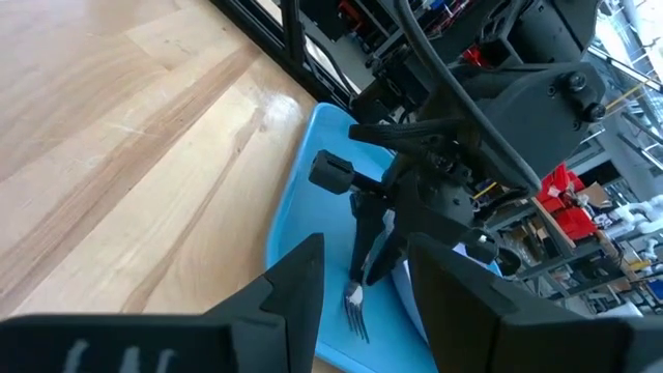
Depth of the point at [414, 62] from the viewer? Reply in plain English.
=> 44.1 centimeters from the camera.
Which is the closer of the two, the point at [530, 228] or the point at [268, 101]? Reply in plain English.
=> Looks like the point at [268, 101].
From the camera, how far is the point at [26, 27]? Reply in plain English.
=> The camera is 21.9 centimeters from the point at [26, 27].
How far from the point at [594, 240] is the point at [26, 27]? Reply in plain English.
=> ~355.2 centimeters
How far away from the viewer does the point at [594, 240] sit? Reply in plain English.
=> 277.2 centimeters or so.
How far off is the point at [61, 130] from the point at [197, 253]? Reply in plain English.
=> Looks like 11.0 centimeters.
